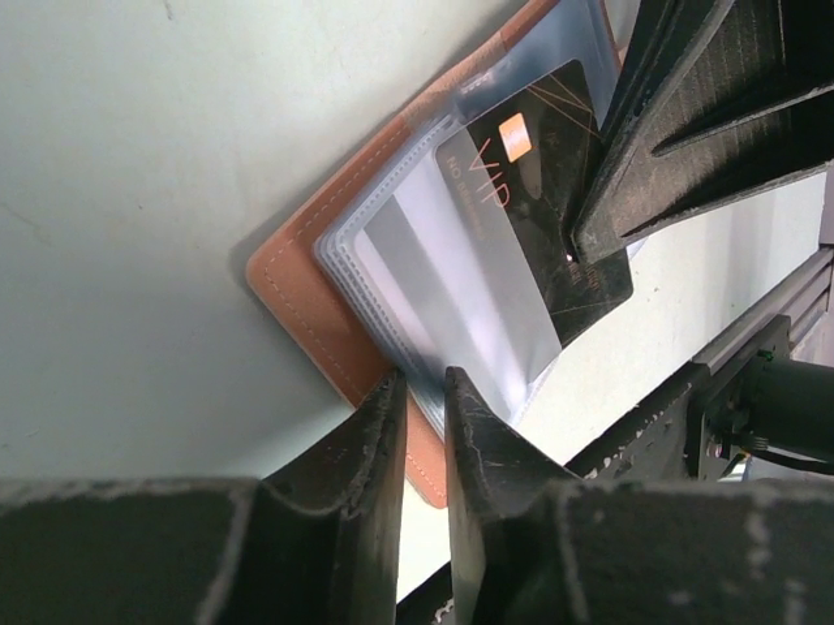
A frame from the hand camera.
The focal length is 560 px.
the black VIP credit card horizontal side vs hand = Right.
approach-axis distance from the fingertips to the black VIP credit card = 5.5 centimeters.
